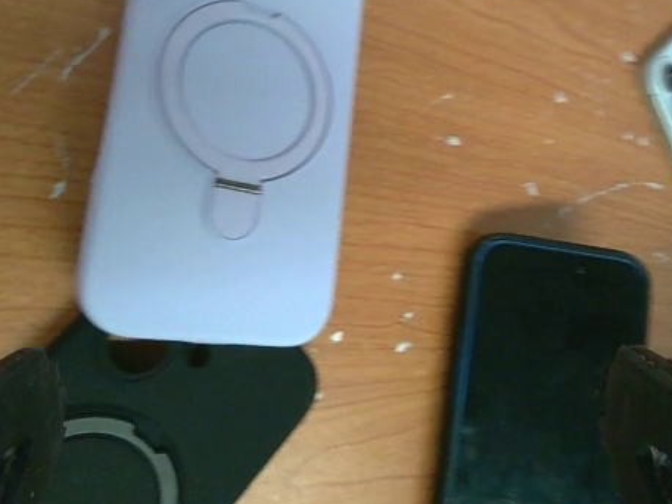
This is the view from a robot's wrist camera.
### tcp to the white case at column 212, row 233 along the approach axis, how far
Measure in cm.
6.9 cm along the approach axis.

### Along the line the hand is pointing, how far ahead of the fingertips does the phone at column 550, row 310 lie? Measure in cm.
12.5 cm more.

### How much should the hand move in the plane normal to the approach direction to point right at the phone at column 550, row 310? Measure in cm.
It's 9.3 cm right and 8.2 cm down.

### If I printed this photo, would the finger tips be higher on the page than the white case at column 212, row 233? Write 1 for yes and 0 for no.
0.

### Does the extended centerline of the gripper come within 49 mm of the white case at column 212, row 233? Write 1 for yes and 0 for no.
1

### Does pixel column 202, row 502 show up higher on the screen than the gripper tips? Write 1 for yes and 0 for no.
0.

